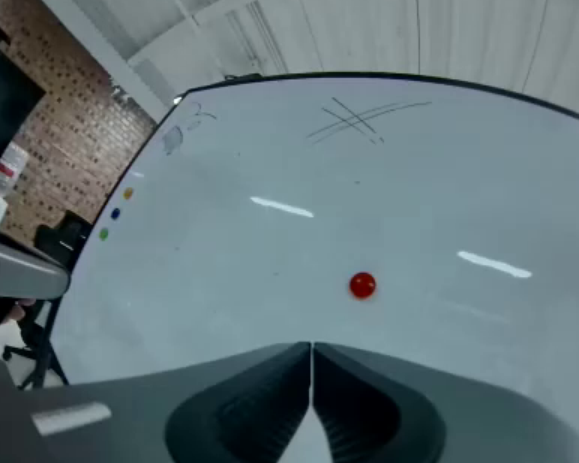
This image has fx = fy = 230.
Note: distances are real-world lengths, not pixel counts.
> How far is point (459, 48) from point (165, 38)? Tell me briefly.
Point (459, 48) and point (165, 38) are 234 cm apart.
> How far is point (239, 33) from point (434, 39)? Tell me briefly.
Point (239, 33) and point (434, 39) are 141 cm apart.
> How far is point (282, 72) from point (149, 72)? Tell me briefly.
Point (282, 72) and point (149, 72) are 150 cm apart.
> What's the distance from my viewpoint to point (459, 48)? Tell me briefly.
The image puts point (459, 48) at a depth of 94 cm.
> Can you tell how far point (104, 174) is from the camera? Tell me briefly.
Point (104, 174) lies at roughly 209 cm from the camera.
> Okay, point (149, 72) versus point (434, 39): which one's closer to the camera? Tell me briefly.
Depth-wise, of point (149, 72) and point (434, 39), the nearer is point (434, 39).
